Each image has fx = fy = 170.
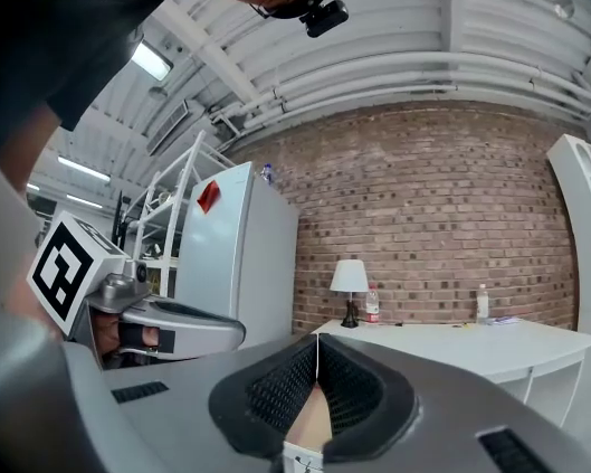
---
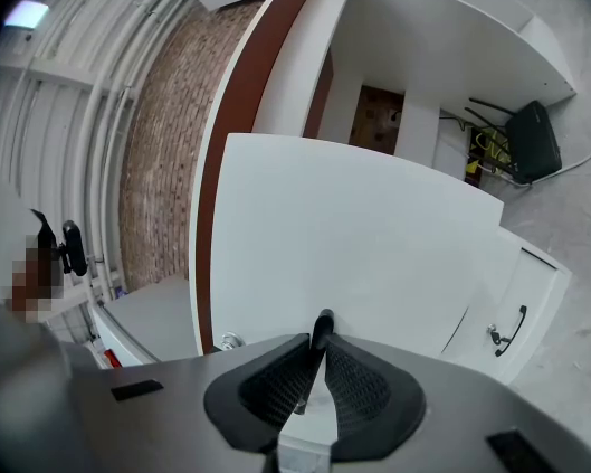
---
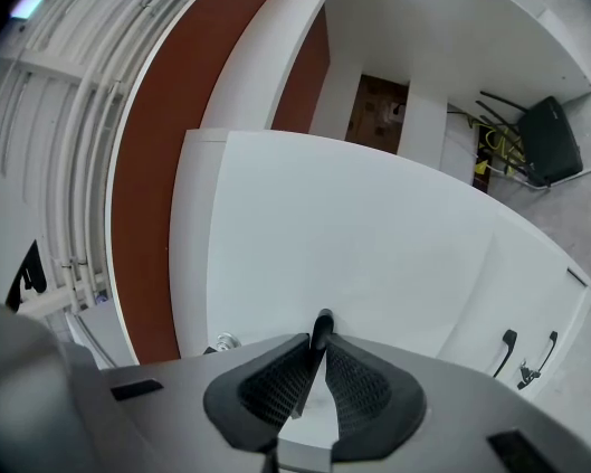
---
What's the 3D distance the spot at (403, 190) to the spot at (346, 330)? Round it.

Somewhere around 10 cm.

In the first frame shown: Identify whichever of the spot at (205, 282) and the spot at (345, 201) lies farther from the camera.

The spot at (345, 201) sits farther back.

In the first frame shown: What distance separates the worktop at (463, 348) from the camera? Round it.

Somewhere near 35 cm.

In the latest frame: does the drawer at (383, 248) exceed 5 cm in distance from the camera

yes

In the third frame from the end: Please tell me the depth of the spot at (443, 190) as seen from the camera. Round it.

About 82 cm from the camera.

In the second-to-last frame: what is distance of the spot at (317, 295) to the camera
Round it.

The spot at (317, 295) sits about 10 cm away.

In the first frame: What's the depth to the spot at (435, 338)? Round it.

Its depth is about 49 cm.

